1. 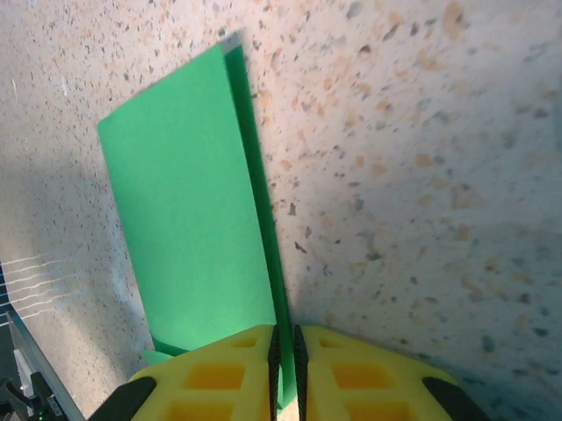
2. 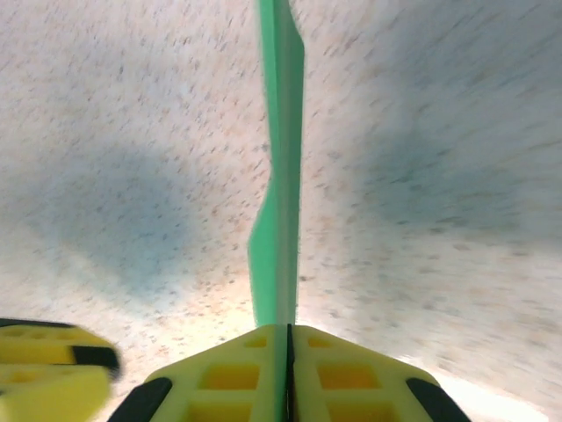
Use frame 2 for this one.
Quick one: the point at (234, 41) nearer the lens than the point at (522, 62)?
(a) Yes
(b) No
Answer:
(b)
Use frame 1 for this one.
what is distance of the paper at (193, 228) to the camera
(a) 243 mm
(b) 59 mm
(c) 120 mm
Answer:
(c)
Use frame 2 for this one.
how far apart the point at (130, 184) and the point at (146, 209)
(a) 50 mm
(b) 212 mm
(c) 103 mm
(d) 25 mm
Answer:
(d)
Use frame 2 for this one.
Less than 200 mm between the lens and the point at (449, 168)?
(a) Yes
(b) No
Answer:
(a)
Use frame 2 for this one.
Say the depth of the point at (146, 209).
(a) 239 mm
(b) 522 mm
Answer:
(a)
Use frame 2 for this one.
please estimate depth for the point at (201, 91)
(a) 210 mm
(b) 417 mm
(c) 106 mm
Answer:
(a)
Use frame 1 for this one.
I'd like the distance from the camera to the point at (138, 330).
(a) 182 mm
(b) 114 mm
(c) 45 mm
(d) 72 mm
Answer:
(a)
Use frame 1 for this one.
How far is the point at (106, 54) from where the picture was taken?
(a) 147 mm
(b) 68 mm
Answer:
(a)
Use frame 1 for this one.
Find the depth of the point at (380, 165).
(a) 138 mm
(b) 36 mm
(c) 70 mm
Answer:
(c)
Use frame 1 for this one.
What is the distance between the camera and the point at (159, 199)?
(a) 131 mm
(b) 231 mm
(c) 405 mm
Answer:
(a)
